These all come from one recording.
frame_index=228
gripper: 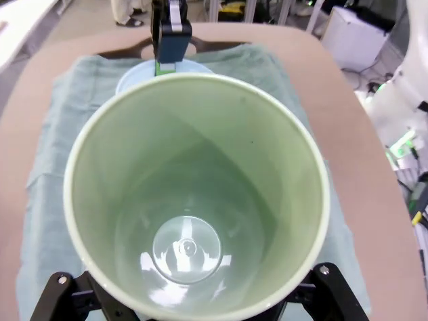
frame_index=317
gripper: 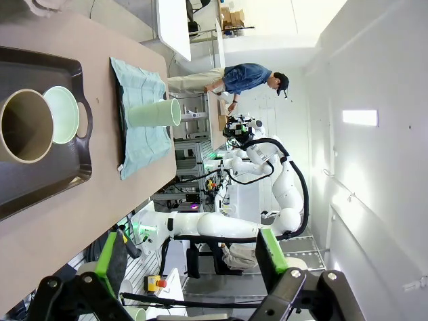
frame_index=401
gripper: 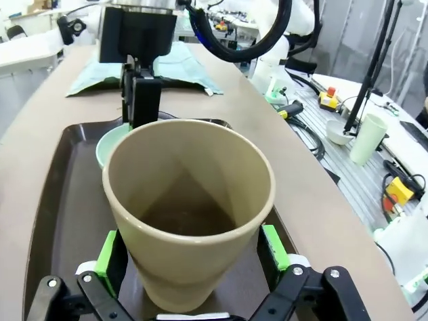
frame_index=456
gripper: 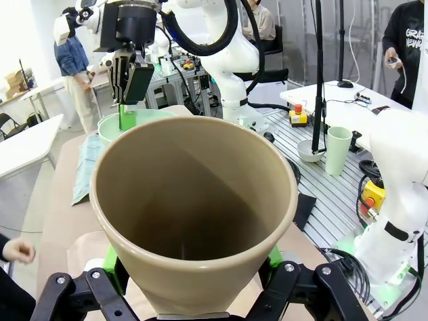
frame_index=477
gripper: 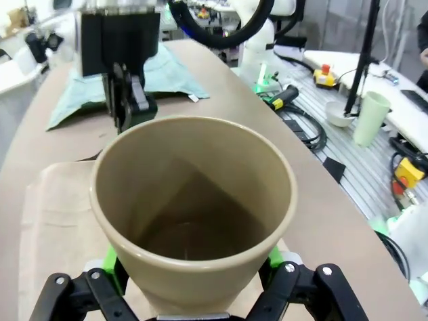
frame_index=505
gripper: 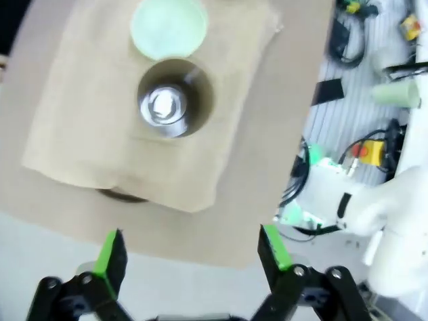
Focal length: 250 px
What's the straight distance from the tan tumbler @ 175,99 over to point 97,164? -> 222 mm.
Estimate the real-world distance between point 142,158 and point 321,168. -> 459 mm.
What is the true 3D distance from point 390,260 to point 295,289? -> 412 mm.
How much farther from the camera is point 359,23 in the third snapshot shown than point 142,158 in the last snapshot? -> 2267 mm.
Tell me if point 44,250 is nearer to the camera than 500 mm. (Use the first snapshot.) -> Yes.
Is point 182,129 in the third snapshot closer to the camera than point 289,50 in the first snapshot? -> Yes.
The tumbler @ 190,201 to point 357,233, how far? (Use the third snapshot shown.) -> 290 mm.
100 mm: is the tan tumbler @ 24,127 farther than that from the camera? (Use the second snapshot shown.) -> Yes.
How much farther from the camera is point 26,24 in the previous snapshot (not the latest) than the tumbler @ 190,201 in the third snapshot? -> 2363 mm.
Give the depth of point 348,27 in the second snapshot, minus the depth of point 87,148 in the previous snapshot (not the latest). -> 2162 mm.
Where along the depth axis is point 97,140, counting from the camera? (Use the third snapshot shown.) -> 381 mm.
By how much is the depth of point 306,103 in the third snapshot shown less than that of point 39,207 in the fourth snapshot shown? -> 971 mm.
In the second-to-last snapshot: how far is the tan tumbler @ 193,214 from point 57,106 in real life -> 555 mm.
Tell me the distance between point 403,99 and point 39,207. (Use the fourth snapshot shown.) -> 3065 mm.
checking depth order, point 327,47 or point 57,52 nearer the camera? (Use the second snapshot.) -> Point 57,52.
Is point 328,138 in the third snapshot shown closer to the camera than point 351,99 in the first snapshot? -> No.
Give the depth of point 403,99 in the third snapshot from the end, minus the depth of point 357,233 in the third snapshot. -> 801 mm.
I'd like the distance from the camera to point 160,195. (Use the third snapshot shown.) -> 148 mm.
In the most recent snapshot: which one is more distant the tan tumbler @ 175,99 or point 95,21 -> Point 95,21.
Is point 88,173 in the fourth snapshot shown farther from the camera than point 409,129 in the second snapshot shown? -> No.
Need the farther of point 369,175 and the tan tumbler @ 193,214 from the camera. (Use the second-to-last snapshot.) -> Point 369,175.
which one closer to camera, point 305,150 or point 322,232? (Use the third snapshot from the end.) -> Point 322,232.
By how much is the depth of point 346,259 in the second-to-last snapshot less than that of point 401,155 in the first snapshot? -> 196 mm.
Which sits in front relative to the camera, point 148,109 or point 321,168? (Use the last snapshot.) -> Point 148,109.
